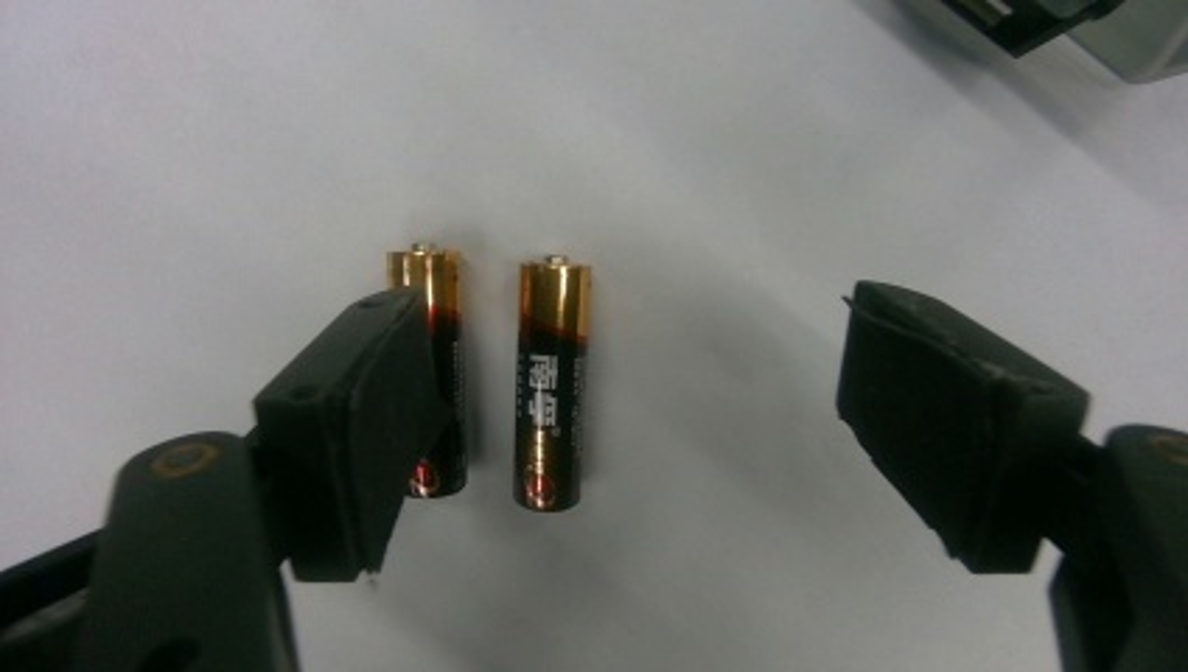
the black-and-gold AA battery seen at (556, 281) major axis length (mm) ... 51
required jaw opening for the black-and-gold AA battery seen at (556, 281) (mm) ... 13
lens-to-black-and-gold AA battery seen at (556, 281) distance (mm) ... 114
